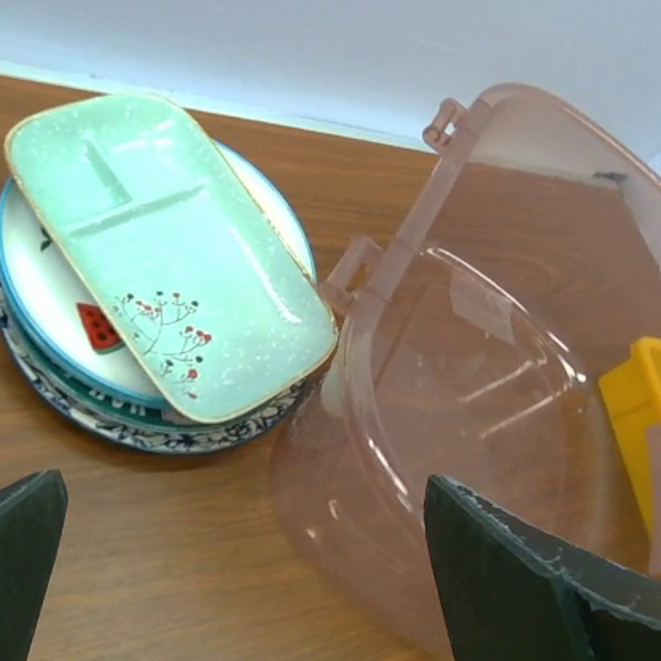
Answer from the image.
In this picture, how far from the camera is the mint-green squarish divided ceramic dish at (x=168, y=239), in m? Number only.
0.389
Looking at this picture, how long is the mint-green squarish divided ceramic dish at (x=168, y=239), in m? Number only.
0.217
